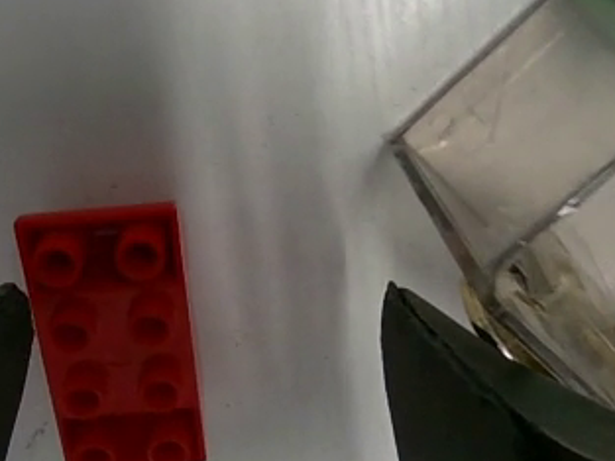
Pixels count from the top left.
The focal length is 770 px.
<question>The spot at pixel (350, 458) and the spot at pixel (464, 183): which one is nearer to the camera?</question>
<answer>The spot at pixel (464, 183).</answer>
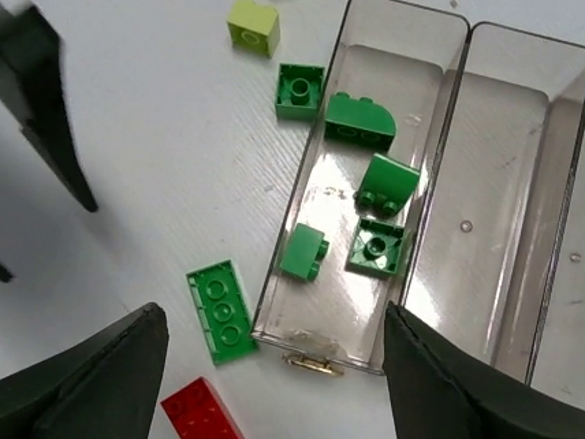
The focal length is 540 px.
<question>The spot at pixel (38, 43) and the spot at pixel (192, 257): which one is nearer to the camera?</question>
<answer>The spot at pixel (38, 43).</answer>
